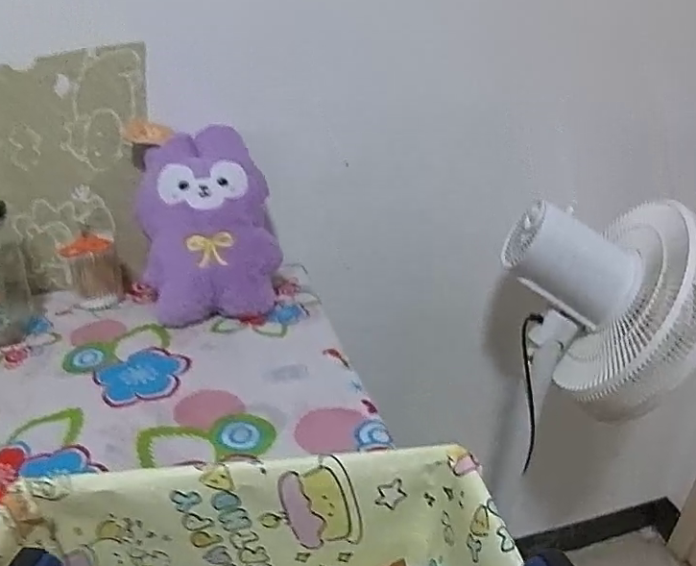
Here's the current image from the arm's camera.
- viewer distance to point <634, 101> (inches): 30.9
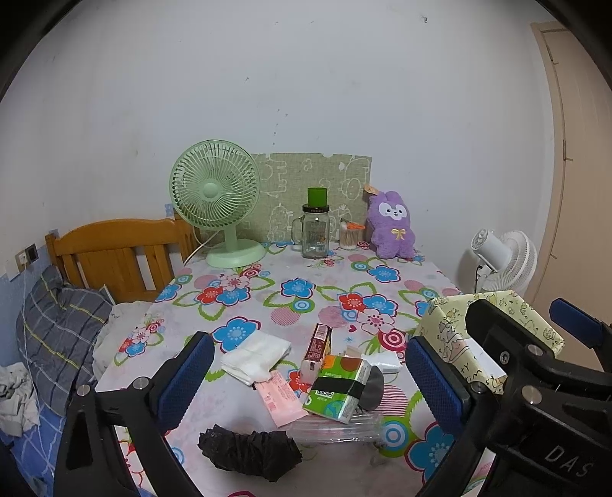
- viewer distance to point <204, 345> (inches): 3.9
